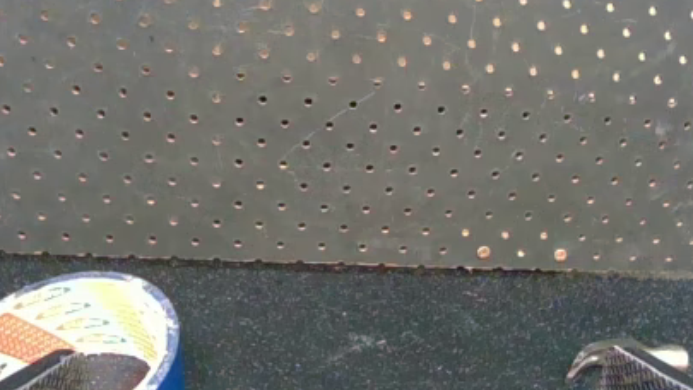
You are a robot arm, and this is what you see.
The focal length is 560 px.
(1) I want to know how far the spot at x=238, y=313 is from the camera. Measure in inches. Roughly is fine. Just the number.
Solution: 12
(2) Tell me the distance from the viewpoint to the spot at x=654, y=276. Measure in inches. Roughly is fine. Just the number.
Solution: 15
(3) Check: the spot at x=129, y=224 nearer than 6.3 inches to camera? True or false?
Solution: false
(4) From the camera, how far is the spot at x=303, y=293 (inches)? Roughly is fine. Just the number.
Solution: 13
